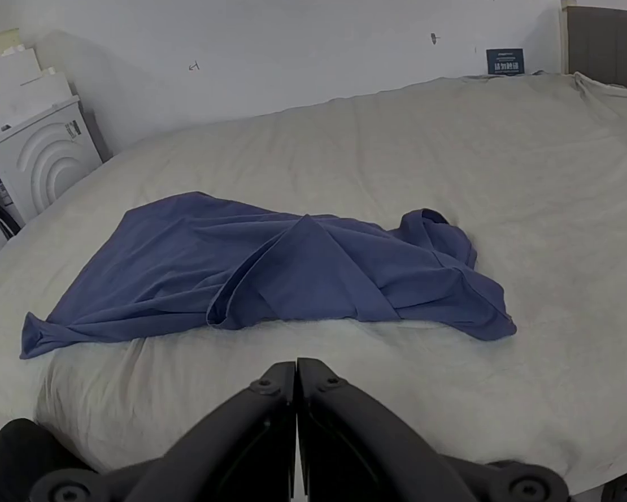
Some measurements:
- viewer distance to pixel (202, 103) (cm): 123.7
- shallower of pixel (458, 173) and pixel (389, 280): pixel (389, 280)
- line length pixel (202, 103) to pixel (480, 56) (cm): 119.2
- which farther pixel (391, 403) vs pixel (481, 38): pixel (481, 38)
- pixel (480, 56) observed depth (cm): 102.1
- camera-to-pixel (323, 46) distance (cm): 106.9
